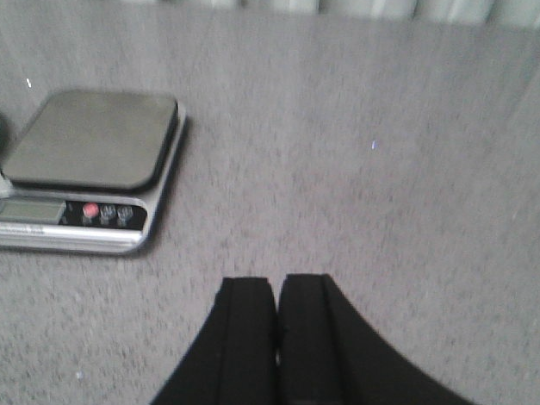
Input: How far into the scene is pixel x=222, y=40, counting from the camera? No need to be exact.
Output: around 62 centimeters
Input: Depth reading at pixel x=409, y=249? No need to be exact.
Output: around 38 centimeters
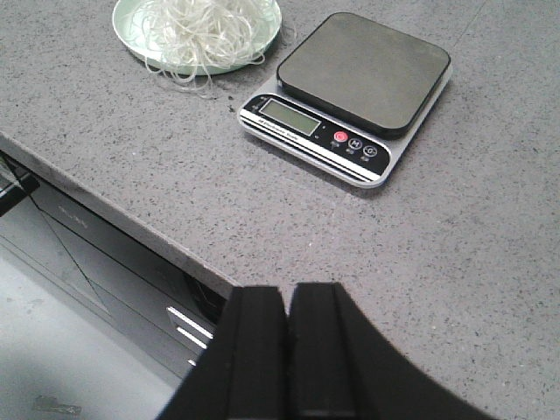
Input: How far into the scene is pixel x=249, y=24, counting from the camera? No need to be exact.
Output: around 44 centimeters
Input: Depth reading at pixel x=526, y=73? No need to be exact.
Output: around 49 centimeters
